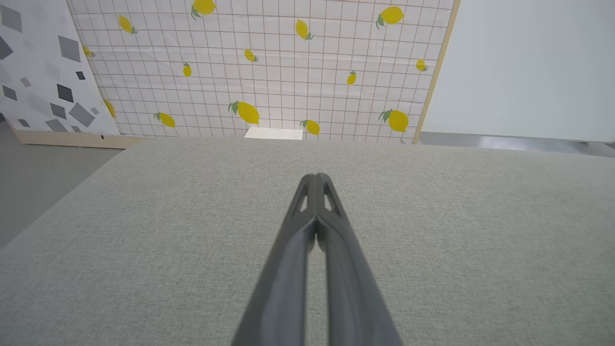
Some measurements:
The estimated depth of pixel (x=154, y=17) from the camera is 74.0 cm.
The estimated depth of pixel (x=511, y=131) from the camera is 113.3 cm.
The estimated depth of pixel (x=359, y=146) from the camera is 42.4 cm.
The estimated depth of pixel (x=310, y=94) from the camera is 87.3 cm.
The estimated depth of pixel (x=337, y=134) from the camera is 95.5 cm.
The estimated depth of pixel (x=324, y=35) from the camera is 76.2 cm.
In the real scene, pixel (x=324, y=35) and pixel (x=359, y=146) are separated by 51.8 cm, point to point.
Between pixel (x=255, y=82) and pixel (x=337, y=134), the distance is 37.5 cm.
